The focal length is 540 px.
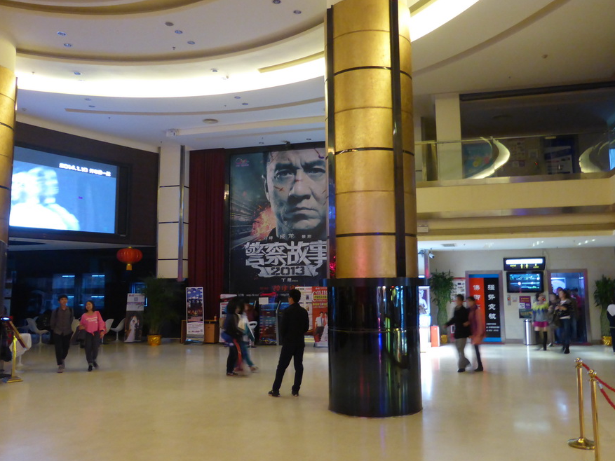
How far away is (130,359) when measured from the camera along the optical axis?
11797mm

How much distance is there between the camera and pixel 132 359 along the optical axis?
11.8 m

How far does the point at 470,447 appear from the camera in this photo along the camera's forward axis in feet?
16.0

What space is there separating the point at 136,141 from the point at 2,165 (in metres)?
6.75

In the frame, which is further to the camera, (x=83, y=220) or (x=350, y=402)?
(x=83, y=220)

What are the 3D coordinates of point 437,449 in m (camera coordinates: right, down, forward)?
(1.16, 1.97, 4.85)

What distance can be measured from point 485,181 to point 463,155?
2.41ft

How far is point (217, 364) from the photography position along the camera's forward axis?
10.8 meters

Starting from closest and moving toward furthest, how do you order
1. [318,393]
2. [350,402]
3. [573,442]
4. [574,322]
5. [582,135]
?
[573,442]
[350,402]
[318,393]
[582,135]
[574,322]

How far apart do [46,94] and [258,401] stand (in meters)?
8.43

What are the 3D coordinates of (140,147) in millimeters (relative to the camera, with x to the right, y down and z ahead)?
(-4780, -2385, 15714)

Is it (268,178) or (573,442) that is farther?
(268,178)

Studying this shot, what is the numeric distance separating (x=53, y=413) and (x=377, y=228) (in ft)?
14.6

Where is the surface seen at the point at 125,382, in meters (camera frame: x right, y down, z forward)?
(-2.88, 2.41, 8.73)

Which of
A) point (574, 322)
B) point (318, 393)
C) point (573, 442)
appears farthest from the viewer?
point (574, 322)

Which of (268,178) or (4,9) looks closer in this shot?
(4,9)

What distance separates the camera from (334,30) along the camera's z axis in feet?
22.3

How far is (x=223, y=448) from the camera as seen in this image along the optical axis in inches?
199

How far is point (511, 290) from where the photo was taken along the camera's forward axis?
14.5 m

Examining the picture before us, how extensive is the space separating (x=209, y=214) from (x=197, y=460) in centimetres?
1158

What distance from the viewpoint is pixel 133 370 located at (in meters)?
10.1

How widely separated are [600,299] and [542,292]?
54.4 inches

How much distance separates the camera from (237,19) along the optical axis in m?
9.14
